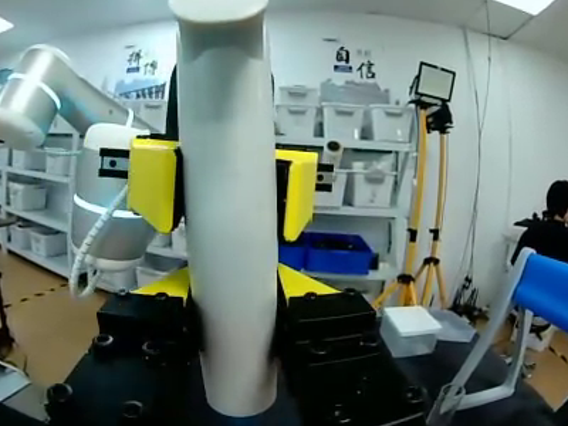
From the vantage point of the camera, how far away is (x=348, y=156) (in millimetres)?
2089

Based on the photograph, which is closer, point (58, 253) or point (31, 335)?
point (31, 335)

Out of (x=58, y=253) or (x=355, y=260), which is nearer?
(x=355, y=260)

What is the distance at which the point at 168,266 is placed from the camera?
7.372 feet

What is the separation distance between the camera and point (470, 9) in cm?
179.0

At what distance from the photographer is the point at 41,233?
2209 millimetres

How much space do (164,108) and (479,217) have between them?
279.0 cm

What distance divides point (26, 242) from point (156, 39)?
251.6cm

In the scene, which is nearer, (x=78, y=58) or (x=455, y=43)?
(x=455, y=43)

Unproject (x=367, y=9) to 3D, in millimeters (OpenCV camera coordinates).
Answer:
(808, -1724, 2120)

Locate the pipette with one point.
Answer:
(222, 196)

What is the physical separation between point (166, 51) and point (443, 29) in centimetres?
269.7

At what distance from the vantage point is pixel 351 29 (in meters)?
2.223

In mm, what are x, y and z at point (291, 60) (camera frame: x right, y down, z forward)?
(95, -1271, 2293)

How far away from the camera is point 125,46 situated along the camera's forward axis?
7.814 ft

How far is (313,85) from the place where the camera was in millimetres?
2302

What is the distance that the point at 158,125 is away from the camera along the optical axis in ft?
6.322

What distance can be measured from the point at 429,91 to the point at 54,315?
285.5 centimetres
